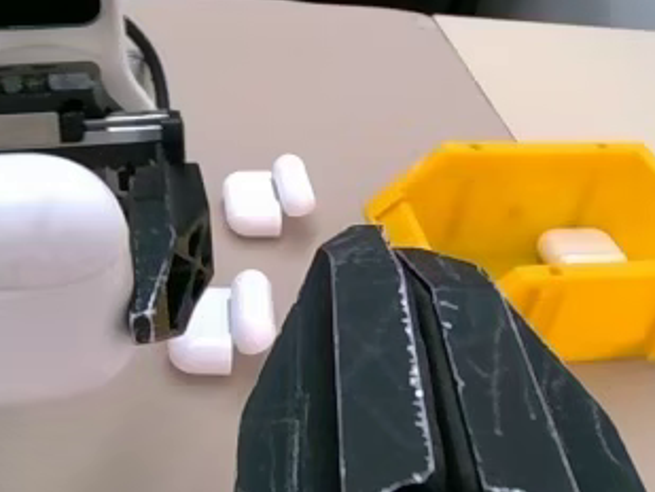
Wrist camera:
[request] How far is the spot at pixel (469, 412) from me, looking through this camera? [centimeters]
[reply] 6.4 centimeters
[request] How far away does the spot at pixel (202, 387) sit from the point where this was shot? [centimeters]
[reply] 40.2 centimeters
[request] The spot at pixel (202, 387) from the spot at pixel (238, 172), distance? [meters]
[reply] 0.159 meters
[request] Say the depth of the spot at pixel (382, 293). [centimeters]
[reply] 7.5 centimeters
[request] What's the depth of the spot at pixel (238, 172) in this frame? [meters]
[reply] 0.514 meters
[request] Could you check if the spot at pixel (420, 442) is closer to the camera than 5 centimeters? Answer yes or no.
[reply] No
